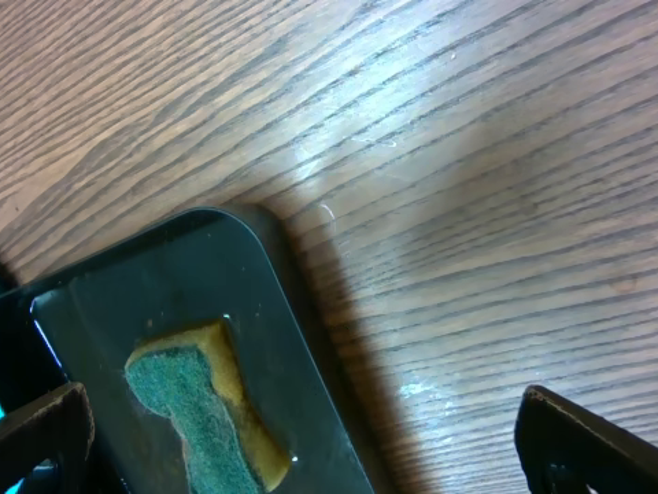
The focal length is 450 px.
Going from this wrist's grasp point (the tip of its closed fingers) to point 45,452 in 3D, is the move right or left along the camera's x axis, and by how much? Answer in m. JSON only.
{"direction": "left", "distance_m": 0.045}

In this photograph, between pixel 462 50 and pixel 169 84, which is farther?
pixel 169 84

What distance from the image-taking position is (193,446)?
22.3 cm

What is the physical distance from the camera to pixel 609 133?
17.4 centimetres

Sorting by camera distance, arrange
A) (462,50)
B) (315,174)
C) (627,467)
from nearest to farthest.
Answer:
(627,467)
(462,50)
(315,174)

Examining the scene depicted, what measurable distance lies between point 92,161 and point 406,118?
16.2 cm

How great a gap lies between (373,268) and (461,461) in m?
0.111

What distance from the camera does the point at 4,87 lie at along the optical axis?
0.227 meters

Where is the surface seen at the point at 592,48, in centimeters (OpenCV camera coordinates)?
(9.7, -7.3, 16.8)

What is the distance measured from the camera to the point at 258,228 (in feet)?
0.578

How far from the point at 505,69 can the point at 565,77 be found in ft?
0.072

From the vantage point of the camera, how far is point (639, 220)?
18.1 centimetres

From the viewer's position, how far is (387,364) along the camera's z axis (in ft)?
0.729

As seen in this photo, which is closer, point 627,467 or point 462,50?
point 627,467

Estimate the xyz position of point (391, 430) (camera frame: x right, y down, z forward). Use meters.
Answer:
(0.032, 0.095, 0.232)

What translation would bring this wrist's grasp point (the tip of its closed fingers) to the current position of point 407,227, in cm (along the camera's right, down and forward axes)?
(4.1, -4.3, 10.6)

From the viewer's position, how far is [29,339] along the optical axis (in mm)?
253

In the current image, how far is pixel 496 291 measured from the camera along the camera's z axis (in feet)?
0.658

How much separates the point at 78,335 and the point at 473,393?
8.73 inches

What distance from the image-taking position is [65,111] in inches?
8.77

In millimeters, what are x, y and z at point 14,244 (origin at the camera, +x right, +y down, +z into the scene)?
(-190, -1, 255)

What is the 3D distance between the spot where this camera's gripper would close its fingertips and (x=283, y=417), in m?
0.156

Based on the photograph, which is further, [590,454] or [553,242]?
[553,242]

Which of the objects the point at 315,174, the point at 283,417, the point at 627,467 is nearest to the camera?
the point at 627,467

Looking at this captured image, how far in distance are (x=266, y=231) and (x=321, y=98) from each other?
63 mm

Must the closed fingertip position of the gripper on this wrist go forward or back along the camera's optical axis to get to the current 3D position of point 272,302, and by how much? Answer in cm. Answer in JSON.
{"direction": "forward", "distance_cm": 12.7}

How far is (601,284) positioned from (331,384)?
12.0cm
